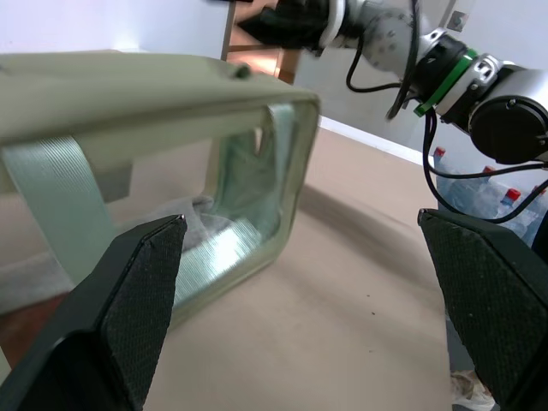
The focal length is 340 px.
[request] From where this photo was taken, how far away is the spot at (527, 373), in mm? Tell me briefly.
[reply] Along the camera's viewing axis, the spot at (527, 373) is 61 mm out.
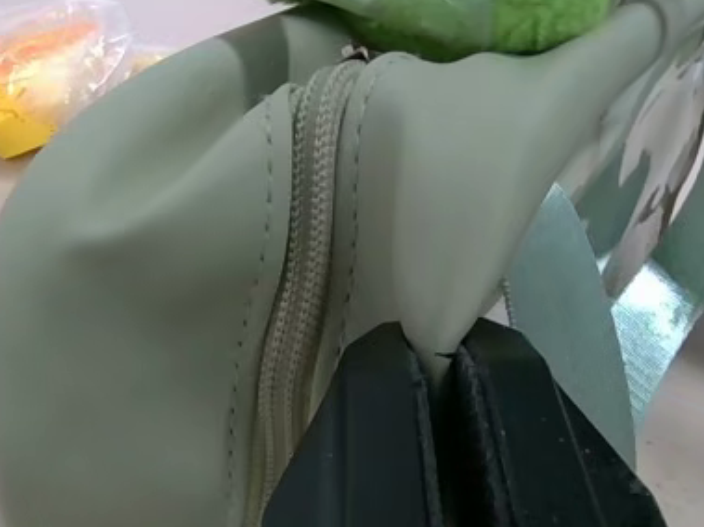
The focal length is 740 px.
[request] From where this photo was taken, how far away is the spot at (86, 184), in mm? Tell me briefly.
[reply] Along the camera's viewing axis, the spot at (86, 184) is 108 mm out.
